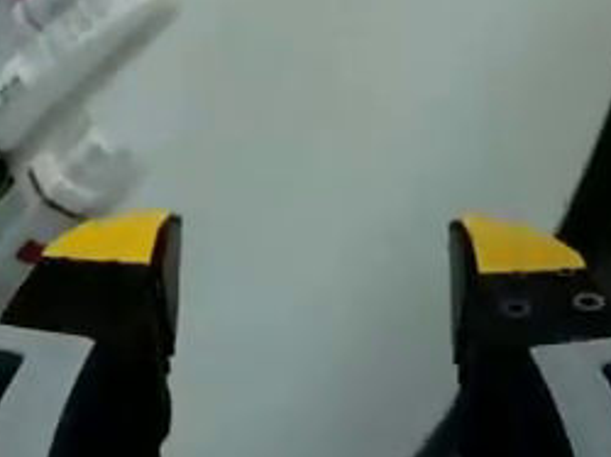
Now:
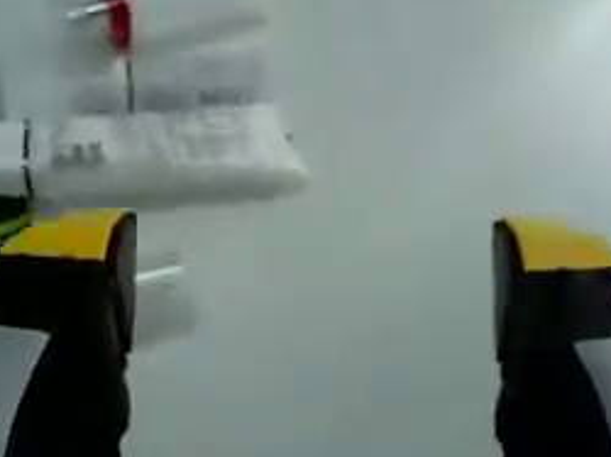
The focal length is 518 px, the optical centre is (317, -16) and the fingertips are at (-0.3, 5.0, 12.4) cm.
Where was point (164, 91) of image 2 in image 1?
out of view
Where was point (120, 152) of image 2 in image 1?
[34, 70]
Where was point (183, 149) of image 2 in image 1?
[77, 30]
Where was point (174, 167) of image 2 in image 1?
[74, 50]
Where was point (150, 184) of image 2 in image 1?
[70, 83]
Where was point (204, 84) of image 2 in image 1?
out of view
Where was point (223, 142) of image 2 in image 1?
[108, 1]
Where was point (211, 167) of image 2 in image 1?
[103, 29]
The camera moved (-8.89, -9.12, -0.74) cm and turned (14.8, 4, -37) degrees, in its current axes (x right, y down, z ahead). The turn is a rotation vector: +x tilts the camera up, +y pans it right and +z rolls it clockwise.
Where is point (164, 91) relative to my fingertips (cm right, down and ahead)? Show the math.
Same point in image 1: out of view, so can't triangulate
Depth ≈ 29.3 cm
Right of the camera ≈ -9.1 cm
Down from the camera ≈ 6.3 cm
Offset = (right, down, depth) − fingertips = (-9.1, 6.3, 29.3) − (-0.3, 5.0, 12.4) = (-8.8, 1.3, 16.9) cm
Between the fingers? no
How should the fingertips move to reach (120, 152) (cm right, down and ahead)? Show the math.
Same point in image 1: (34, 70)
Lens distortion: too large to triangulate
Depth ≈ 24.3 cm
Right of the camera ≈ -10.1 cm
Down from the camera ≈ 8.7 cm
Offset = (right, down, depth) − fingertips = (-10.1, 8.7, 24.3) − (-0.3, 5.0, 12.4) = (-9.8, 3.7, 11.9) cm
Between the fingers? no
